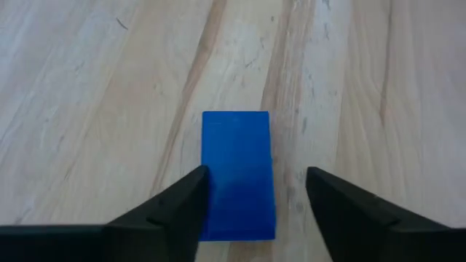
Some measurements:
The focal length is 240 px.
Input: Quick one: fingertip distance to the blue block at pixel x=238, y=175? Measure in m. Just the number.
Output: 0.011
